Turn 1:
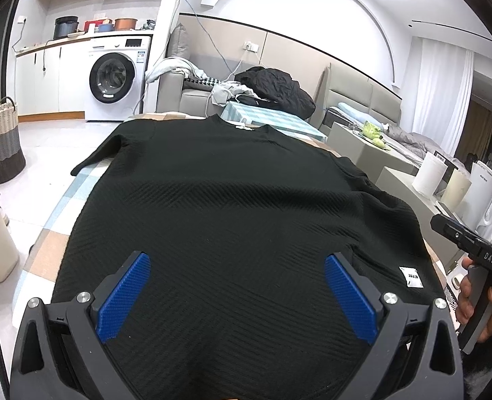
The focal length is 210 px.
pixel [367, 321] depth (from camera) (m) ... 0.065
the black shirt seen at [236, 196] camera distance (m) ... 0.361
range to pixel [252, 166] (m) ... 0.468
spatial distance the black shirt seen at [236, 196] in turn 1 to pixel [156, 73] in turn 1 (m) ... 1.904
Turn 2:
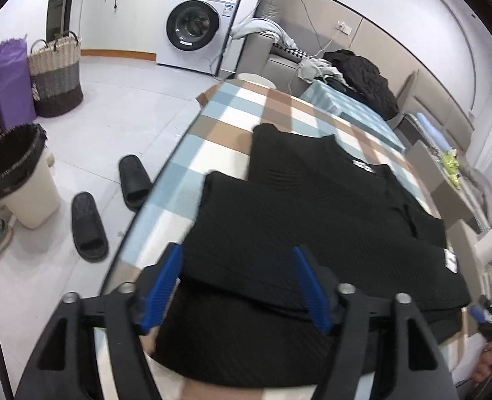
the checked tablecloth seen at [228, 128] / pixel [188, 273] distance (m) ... 0.270
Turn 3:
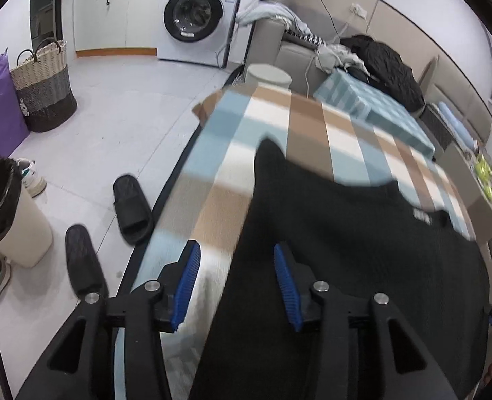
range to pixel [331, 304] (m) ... 0.066
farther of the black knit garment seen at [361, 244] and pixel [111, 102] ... pixel [111, 102]
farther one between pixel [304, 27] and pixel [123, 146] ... pixel [304, 27]
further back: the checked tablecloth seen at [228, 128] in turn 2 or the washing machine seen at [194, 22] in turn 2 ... washing machine
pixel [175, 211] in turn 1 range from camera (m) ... 0.302
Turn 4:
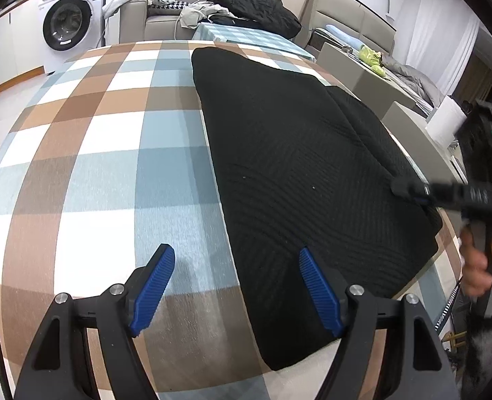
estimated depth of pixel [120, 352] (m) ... 0.042
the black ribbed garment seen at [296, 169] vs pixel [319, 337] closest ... pixel [319, 337]
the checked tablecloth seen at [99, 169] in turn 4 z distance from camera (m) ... 0.165
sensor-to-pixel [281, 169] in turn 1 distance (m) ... 0.495
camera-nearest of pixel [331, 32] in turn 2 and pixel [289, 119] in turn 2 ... pixel [289, 119] in turn 2
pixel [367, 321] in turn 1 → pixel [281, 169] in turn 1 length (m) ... 0.449
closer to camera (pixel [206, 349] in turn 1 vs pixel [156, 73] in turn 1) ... pixel [206, 349] in turn 1
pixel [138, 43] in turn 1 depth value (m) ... 1.523
